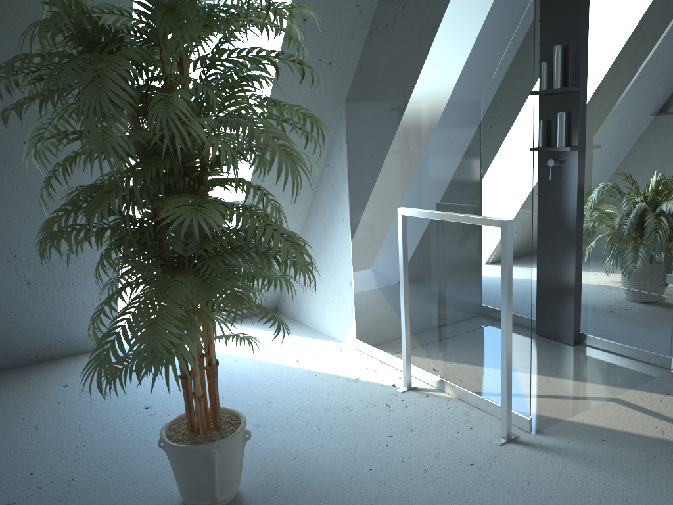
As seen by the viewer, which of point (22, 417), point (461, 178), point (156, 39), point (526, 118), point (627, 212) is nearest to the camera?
point (156, 39)

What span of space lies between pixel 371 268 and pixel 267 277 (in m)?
1.41

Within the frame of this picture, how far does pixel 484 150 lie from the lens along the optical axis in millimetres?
2289

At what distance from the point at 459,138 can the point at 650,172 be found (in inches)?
41.5

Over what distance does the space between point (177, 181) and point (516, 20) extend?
131cm

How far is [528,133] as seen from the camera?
210 centimetres

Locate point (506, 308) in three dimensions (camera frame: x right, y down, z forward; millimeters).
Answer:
(624, 206, 2139)

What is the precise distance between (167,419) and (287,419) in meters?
0.54

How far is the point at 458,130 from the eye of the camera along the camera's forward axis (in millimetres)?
2390

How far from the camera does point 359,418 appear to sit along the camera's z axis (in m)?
2.50

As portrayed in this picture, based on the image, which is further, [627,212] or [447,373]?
[627,212]

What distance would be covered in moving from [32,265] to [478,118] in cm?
221

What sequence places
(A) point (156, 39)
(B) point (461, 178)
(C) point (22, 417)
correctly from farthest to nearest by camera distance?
(C) point (22, 417) > (B) point (461, 178) > (A) point (156, 39)

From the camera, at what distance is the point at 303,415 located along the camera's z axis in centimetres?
255

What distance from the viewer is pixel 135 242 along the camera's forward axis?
166 centimetres

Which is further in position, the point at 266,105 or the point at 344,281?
the point at 344,281

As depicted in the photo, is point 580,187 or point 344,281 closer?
point 580,187

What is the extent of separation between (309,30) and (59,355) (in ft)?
7.66

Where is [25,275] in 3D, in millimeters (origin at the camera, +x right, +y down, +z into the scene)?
(-1537, 115, 2884)

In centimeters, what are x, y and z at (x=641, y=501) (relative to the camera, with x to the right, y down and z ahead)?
(97, 79, 185)

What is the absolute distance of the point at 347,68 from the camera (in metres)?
2.91

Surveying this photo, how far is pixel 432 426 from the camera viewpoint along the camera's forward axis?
239cm

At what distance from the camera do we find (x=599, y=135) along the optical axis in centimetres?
295
